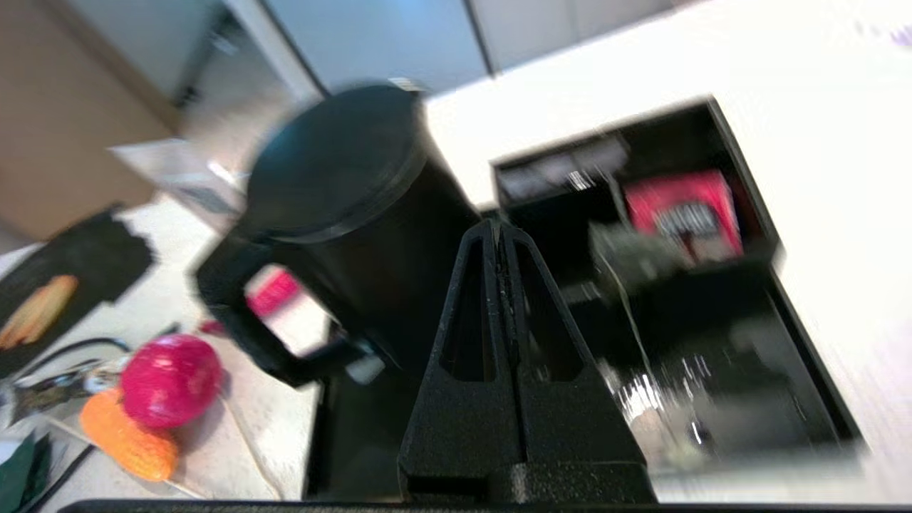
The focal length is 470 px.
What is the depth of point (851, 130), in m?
0.37
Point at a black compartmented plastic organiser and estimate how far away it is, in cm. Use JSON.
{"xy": [745, 397], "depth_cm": 29.4}
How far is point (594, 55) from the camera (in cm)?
52.7
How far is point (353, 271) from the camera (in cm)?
25.7
